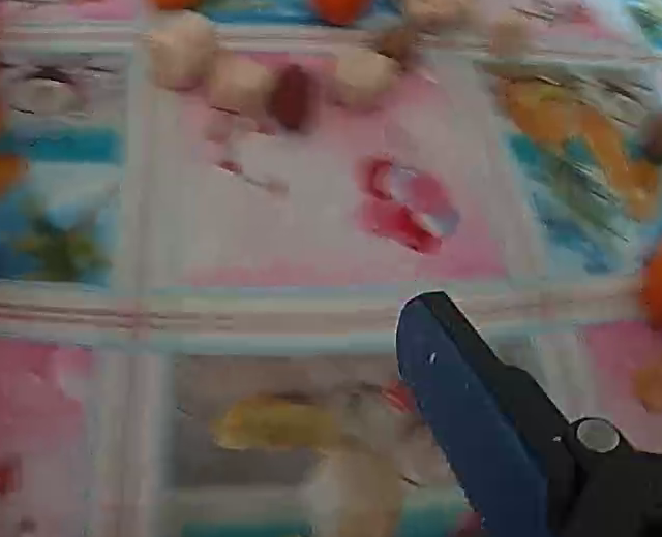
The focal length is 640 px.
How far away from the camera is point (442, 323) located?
0.346 feet

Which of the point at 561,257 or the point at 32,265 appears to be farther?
the point at 561,257

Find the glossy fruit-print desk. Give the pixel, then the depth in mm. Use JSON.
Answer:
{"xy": [341, 183], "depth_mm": 240}

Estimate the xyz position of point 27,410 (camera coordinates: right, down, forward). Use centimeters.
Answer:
(-8.2, 4.4, 16.4)

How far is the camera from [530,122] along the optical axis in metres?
0.282

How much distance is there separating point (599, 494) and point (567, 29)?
12.88 inches

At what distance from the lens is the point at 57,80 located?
0.791 ft

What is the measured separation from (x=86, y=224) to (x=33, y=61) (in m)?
0.097

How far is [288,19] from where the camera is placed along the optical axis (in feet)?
0.963

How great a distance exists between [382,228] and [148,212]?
84 millimetres

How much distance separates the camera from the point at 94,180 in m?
0.216

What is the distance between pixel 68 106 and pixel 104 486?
154 mm

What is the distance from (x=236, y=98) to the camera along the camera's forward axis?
24.6cm

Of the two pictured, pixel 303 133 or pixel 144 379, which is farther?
pixel 303 133

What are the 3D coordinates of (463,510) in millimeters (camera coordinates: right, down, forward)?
(43, 72, 179)

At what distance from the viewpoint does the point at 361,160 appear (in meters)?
0.249

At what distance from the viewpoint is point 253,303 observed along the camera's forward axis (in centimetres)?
20.3

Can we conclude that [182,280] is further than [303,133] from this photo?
No
